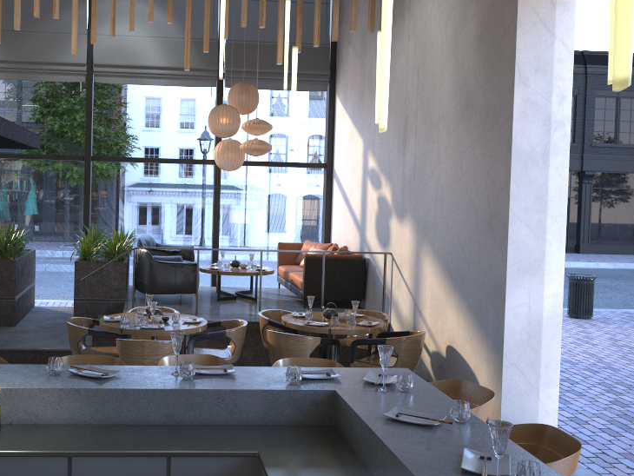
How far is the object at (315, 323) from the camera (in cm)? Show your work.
Edges: (304, 323), (329, 323)
Actual size ~ 25.4 cm
Size in pixels = 329 - 304 = 25 px
Focal length ~ 770 px
Distance from the camera = focal length * actual size / size in pixels = 770 * 25.4 / 25 = 782.3 cm
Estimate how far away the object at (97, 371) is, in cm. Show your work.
Edges: (69, 366), (119, 373)
Actual size ~ 27.1 cm
Size in pixels = sqrt((119 - 69)**2 + (373 - 366)**2) = 50 px
Distance from the camera = focal length * actual size / size in pixels = 770 * 27.1 / 50 = 417.3 cm
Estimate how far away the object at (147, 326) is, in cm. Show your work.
Edges: (134, 326), (164, 326)
Actual size ~ 28.6 cm
Size in pixels = 164 - 134 = 30 px
Distance from the camera = focal length * actual size / size in pixels = 770 * 28.6 / 30 = 734.1 cm
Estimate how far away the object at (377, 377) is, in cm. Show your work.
Edges: (363, 377), (396, 379)
Actual size ~ 17.6 cm
Size in pixels = sqrt((396 - 363)**2 + (379 - 377)**2) = 33 px
Distance from the camera = focal length * actual size / size in pixels = 770 * 17.6 / 33 = 410.7 cm
